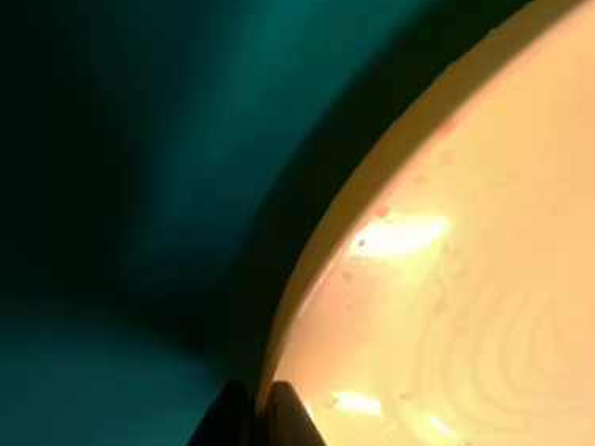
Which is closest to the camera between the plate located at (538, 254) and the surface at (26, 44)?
The surface at (26, 44).

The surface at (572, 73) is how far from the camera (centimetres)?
9.8 cm.

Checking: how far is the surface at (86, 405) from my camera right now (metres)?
0.096 m.

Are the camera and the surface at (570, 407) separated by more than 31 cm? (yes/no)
No.

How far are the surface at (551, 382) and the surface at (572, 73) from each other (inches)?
3.4 in.

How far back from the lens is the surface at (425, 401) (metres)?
0.126 m.

